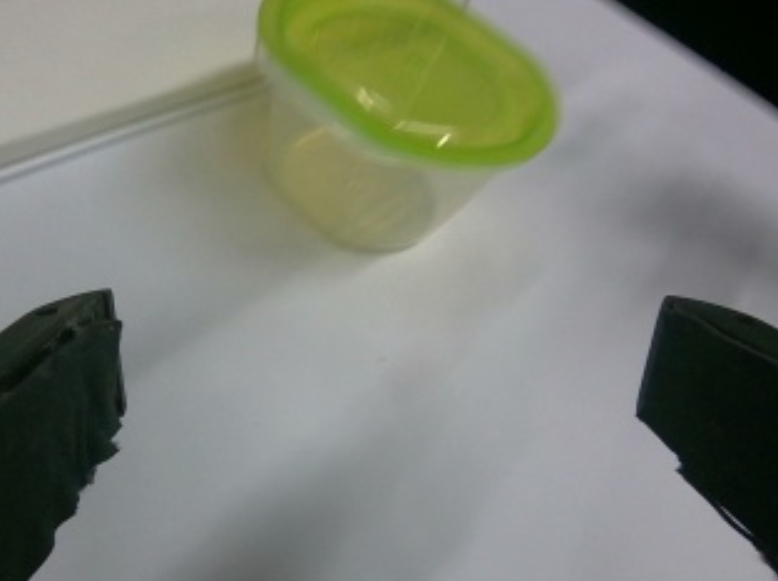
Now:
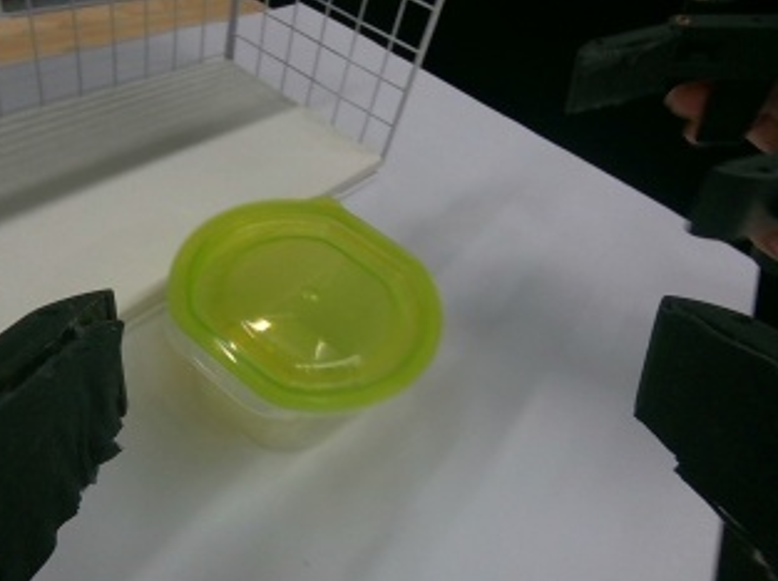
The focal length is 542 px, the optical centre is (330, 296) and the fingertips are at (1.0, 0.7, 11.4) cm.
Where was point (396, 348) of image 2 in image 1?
[502, 127]
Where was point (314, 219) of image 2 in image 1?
out of view
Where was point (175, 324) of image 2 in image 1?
[269, 52]
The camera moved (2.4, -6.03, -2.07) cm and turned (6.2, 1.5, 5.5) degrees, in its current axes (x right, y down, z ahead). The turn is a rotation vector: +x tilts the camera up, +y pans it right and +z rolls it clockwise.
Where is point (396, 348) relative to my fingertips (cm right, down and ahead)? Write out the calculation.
Match in image 1: (502, 127)
Lens distortion: small
With the camera's turn undone = (502, 127) rotated by (-6.2, -1.5, -5.5) degrees = (468, 176)
Shift in y = 176 - 348 = -172 px
Pixels from centre = 176 - 296 = -120 px
Depth = (focal length * move down - pixels from centre * move ahead) / shift = (542 * (-6.03) - (-120) * (-2.07)) / (-172) = (-3268.26 - 248.4) / (-172) = -3516.66 / (-172) = 20.4 cm
Right of the camera = (x - centre x) * depth / focal length = (396 - 330) * 20.4 / 542 = 2.5 cm
Down from the camera = (y - centre y) * depth / focal length = (348 - 296) * 20.4 / 542 = 2.0 cm
Offset = (right, down, depth) - fingertips = (2.5, 2.0, 20.4) - (1.0, 0.7, 11.4) = (1.5, 1.3, 9.0) cm
Between the fingers? no
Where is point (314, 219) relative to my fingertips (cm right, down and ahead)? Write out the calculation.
Match in image 1: out of view, so can't triangulate
Depth by eye: about 24.0 cm
Right of the camera = (x - centre x) * depth / focal length = (314 - 330) * 24.0 / 542 = -0.7 cm
Down from the camera = (y - centre y) * depth / focal length = (219 - 296) * 24.0 / 542 = -3.4 cm
Offset = (right, down, depth) - fingertips = (-0.7, -3.4, 24.0) - (1.0, 0.7, 11.4) = (-1.7, -4.1, 12.6) cm
Between the fingers? no
